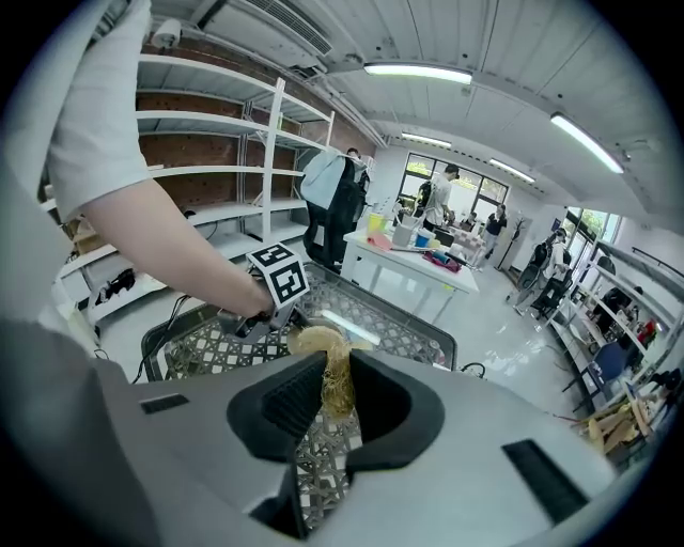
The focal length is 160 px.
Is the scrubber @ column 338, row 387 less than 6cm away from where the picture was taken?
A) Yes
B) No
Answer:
B
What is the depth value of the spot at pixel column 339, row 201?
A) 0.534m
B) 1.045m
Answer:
B
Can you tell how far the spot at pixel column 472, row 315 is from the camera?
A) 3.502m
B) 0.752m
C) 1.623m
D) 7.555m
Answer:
C
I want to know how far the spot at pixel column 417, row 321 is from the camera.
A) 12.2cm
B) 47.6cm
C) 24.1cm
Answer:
B
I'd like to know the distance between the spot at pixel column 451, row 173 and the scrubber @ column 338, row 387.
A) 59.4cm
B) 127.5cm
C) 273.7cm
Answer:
C
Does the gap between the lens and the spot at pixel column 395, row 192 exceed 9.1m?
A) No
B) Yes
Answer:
A
